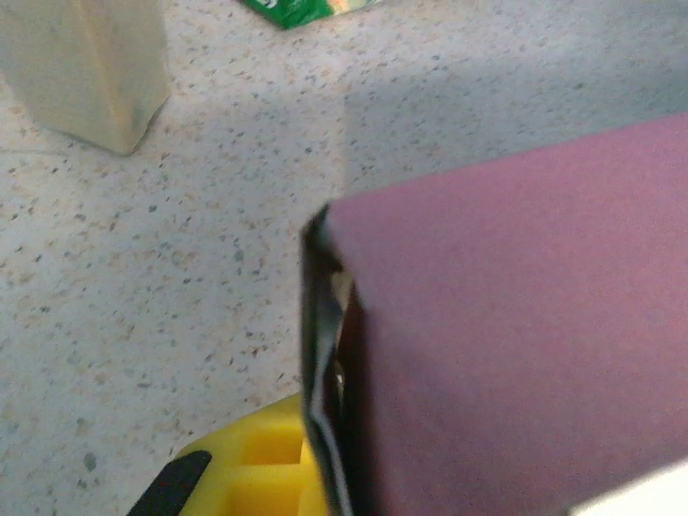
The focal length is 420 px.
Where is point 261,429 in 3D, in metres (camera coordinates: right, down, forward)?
(-0.014, 0.029, 0.071)

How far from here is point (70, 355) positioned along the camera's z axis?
0.14 meters

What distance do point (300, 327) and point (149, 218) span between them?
7.4 cm

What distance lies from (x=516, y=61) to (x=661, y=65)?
0.14 metres

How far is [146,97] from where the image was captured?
0.16 metres

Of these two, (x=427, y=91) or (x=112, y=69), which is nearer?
(x=112, y=69)

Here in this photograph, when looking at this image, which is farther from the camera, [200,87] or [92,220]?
[200,87]

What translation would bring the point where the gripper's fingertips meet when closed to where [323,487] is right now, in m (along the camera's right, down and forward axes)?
(-0.004, -0.003, -0.037)

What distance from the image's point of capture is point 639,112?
28.8cm

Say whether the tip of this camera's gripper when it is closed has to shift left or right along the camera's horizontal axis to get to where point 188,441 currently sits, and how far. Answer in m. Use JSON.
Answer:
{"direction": "left", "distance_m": 0.055}

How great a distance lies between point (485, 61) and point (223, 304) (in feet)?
0.71

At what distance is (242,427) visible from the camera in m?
0.07

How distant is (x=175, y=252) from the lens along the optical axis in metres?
0.16

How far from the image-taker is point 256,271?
0.17 metres

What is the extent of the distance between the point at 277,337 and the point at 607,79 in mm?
293

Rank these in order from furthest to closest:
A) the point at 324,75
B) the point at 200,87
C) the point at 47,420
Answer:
the point at 324,75 > the point at 200,87 > the point at 47,420

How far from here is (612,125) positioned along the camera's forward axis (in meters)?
0.27

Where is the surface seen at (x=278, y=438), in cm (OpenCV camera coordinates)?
(-1.1, 3.1, 7.1)

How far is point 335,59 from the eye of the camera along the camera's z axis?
0.22 m

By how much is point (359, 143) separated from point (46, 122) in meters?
0.13

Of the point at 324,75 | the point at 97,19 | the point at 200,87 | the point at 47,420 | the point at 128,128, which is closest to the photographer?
the point at 97,19

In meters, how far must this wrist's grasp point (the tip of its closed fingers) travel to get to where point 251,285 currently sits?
0.09

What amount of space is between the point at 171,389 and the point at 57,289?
5.4 cm

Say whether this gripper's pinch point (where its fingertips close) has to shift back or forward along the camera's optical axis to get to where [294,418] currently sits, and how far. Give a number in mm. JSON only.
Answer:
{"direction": "back", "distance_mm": 19}

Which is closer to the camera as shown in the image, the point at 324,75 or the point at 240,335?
the point at 240,335

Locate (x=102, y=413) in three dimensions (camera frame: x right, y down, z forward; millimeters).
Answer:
(-81, 52, 138)

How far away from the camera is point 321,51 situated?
0.22m
